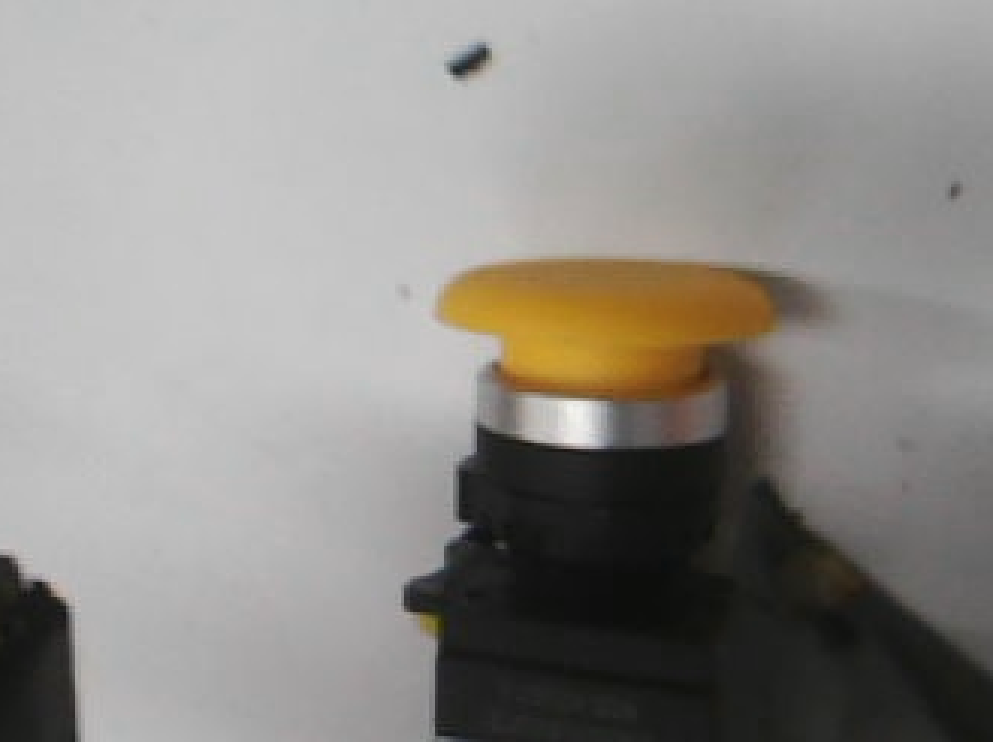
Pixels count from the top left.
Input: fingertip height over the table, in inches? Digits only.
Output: 3.0
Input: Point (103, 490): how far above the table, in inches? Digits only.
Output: 0.0
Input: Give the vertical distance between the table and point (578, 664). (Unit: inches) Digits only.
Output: 1.3
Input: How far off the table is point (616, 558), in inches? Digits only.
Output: 1.0
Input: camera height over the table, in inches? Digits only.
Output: 7.4
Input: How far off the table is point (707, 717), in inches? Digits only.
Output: 1.3
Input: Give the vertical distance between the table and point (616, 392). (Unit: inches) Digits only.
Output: 1.0
